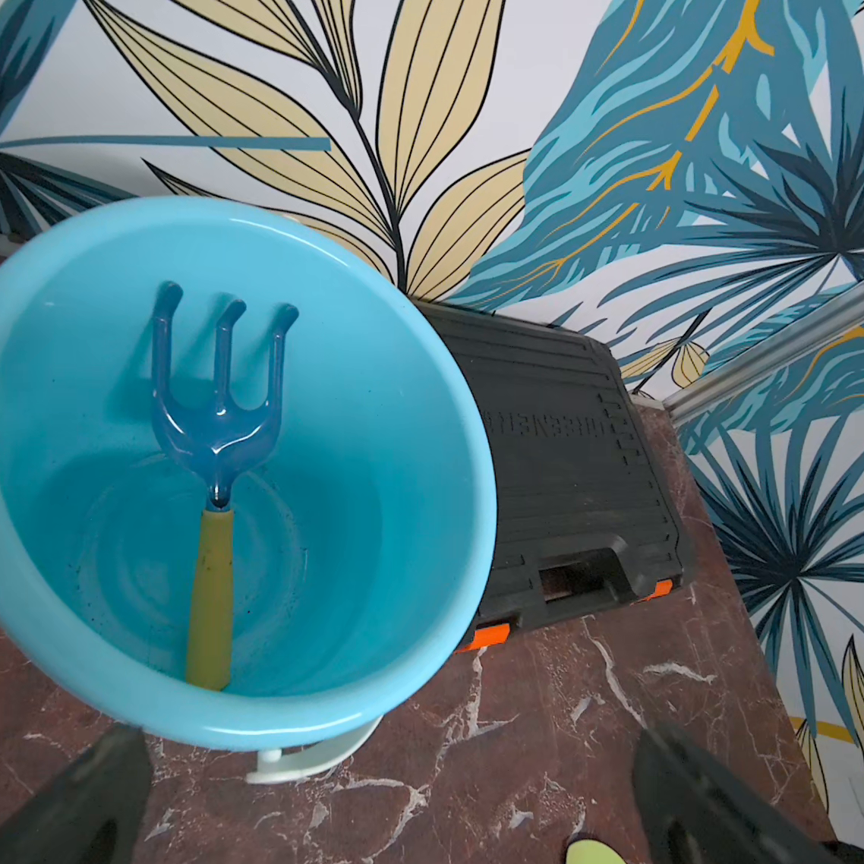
What is the projected distance from the fingertips to the blue fork-rake along the approach direction in cm?
19.5 centimeters.
Checking alignment with the blue fork-rake: does the arm go left or right?
Left.
L/R offset to the blue bucket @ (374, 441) from the tips in cm?
1.0 centimeters to the left.
find the forward offset of the blue bucket from the fingertips along the tool axis
I need it in cm.
22.0 centimeters.
